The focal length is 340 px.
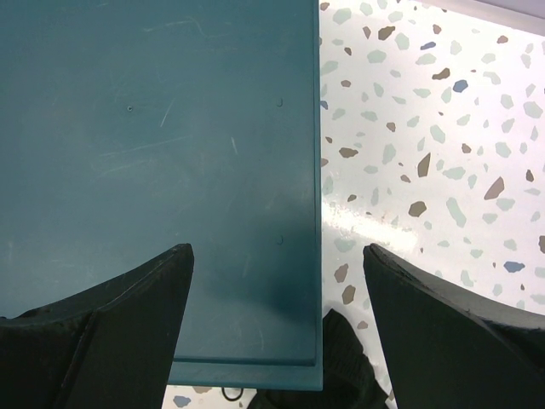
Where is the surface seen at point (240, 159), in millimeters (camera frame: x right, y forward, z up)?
(-23, 196, 29)

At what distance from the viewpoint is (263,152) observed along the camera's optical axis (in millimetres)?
195

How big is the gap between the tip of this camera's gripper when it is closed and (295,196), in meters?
0.051

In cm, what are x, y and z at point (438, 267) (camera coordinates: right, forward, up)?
(16.1, 33.7, -5.9)

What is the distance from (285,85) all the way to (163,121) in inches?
2.99

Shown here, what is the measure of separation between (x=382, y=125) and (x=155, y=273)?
30.2 cm

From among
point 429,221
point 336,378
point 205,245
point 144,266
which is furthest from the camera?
point 429,221

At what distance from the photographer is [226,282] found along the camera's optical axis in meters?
0.193

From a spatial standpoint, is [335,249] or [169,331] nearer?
[169,331]

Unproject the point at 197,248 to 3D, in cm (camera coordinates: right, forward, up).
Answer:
(-4.8, 19.6, -2.3)

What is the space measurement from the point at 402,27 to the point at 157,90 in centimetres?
27.8

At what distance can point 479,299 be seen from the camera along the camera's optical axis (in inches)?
3.31

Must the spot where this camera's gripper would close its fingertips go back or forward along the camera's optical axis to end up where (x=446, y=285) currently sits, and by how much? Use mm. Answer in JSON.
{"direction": "back", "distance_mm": 55}

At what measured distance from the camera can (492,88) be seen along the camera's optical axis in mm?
340

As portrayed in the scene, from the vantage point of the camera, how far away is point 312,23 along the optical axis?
0.195 m

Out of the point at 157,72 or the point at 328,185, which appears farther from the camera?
the point at 328,185

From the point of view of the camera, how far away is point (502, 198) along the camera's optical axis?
1.098 ft

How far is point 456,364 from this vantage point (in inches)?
2.75

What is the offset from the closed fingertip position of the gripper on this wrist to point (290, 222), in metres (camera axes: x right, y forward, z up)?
(0.008, 0.042, 0.010)

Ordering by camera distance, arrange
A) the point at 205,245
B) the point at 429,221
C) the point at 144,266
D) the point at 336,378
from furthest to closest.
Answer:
the point at 429,221 → the point at 336,378 → the point at 205,245 → the point at 144,266

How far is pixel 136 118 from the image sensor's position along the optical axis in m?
0.203

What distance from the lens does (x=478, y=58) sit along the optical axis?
342 millimetres

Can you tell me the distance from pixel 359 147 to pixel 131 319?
30.2 centimetres

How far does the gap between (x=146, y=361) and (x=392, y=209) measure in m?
0.293

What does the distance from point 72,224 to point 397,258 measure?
18.8cm

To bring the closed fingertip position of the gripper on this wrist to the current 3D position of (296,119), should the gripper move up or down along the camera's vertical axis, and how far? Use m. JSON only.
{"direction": "up", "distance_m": 0.070}
